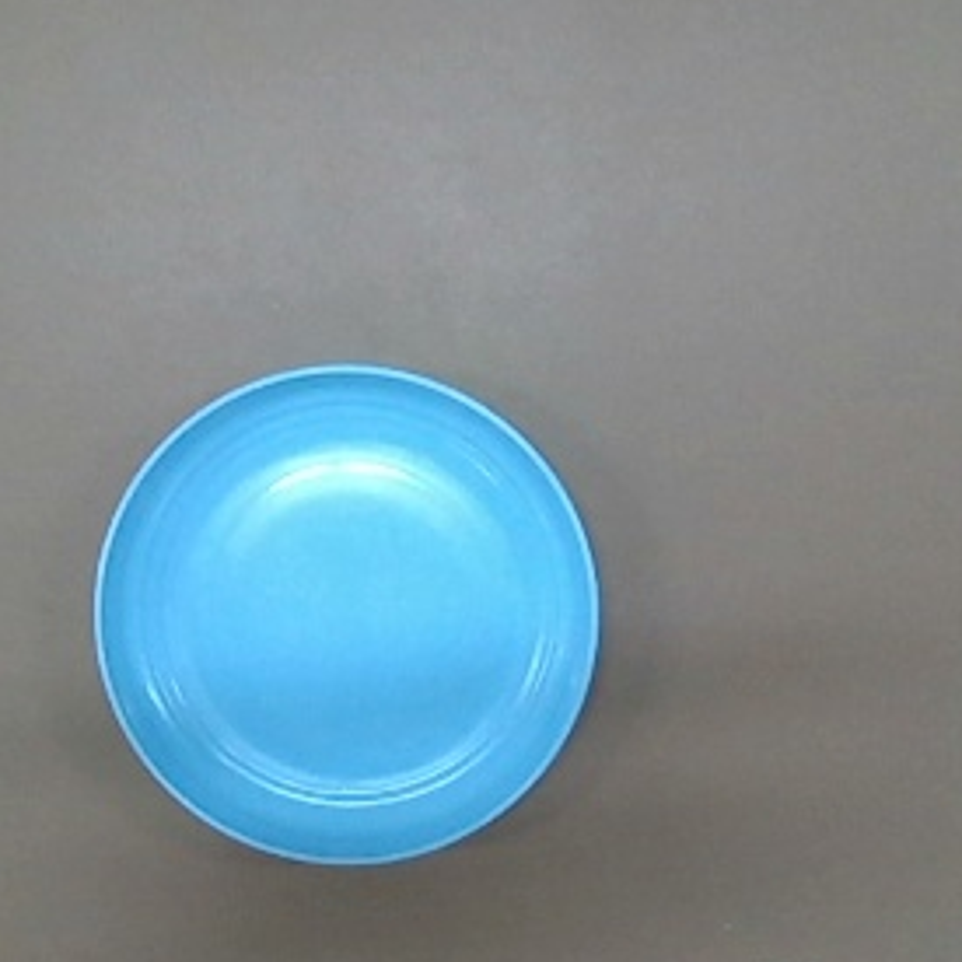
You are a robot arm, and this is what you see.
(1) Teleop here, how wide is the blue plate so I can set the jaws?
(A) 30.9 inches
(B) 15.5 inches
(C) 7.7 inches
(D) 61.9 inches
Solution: C
